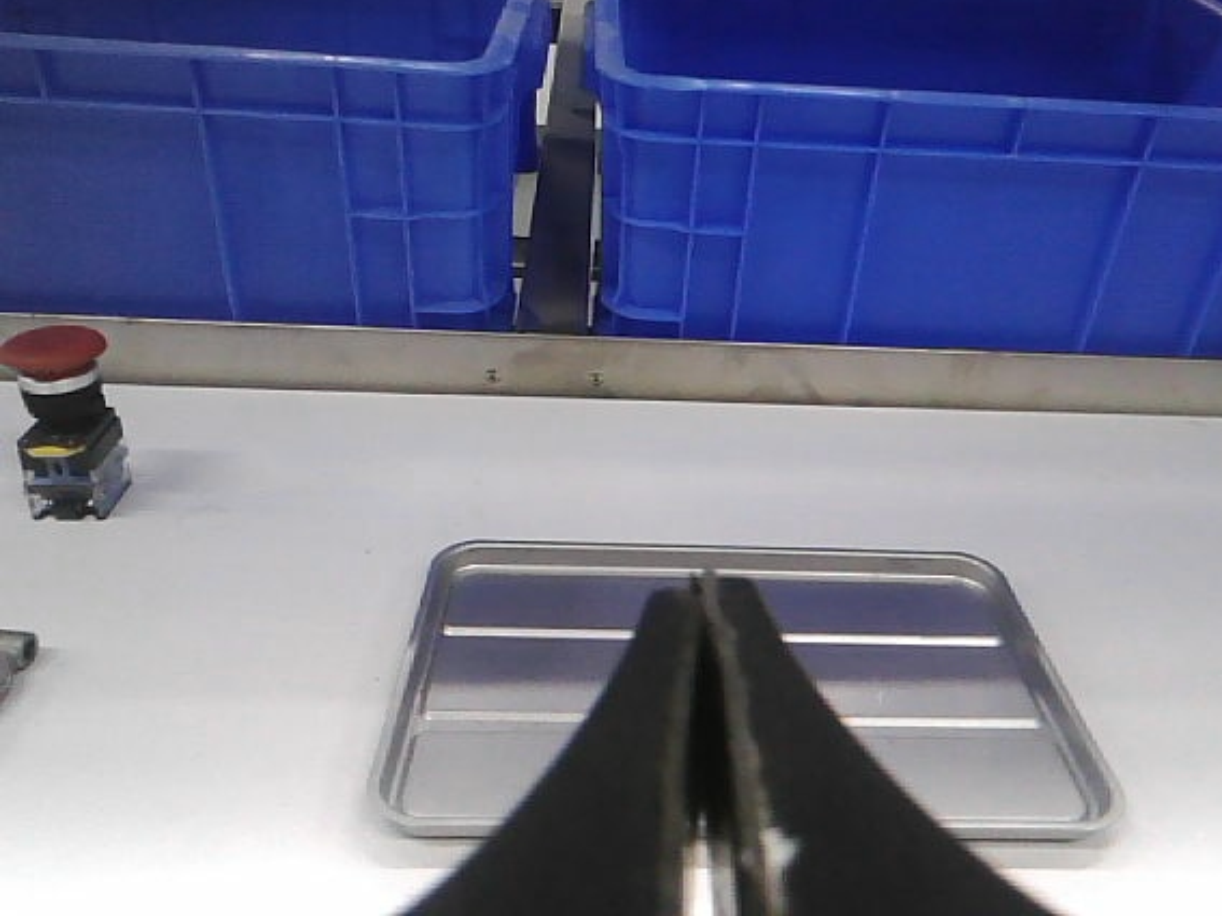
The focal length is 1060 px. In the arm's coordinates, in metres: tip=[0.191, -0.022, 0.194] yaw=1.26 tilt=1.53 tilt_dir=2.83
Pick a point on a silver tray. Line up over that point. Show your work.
Silver tray: pixel (917, 645)
Going straight down, the gripper lands: below the picture
Offset right in the picture ≈ 0.092 m
Offset up in the picture ≈ 0.246 m
Picture right, in the arm's axes = (cos(yaw), sin(yaw)) = (cos(1.26), sin(1.26)) = (0.306, 0.952)
Picture up, in the arm's axes = (-sin(yaw), cos(yaw)) = (-0.952, 0.306)
Move = offset right · picture right + offset up · picture up = 0.092 · (0.306, 0.952) + 0.246 · (-0.952, 0.306) = (-0.206, 0.163) m
New position = tip + move = (0.191, -0.022) + (-0.206, 0.163) = (-0.015, 0.141) m
Length of the move = √((-0.206)² + 0.163²) = 0.263 m
Already lined up (within 0.02 m)? 0.263 ≥ 0.02, so no
